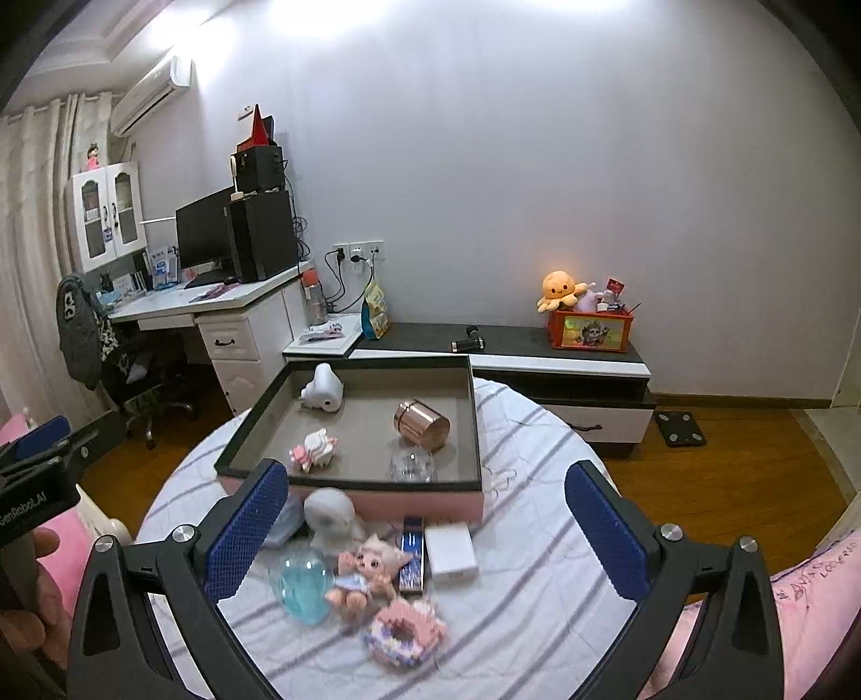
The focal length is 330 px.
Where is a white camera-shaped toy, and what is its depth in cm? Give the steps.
Position in the image: (323, 389)
Edges: (319, 409), (329, 364)
Span in pixels = √((329 − 319)² + (409 − 364)²) = 46 px
Actual span ≈ 6.6 cm
Distance from the camera = focal length × actual span / span in pixels = 330 × 6.6 / 46 = 47.3 cm
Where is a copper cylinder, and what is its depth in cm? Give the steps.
Position in the image: (421, 424)
Edges: (395, 413), (447, 439)
Span in pixels = √((447 − 395)² + (439 − 413)²) = 58 px
Actual span ≈ 6.7 cm
Distance from the camera = focal length × actual span / span in pixels = 330 × 6.7 / 58 = 38.1 cm
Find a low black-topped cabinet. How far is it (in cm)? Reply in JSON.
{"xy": [510, 344], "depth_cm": 128.4}
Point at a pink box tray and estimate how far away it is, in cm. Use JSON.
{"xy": [431, 497], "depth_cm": 27.7}
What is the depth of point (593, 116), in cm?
91.4
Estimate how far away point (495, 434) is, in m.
0.40
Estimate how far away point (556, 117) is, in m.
0.96
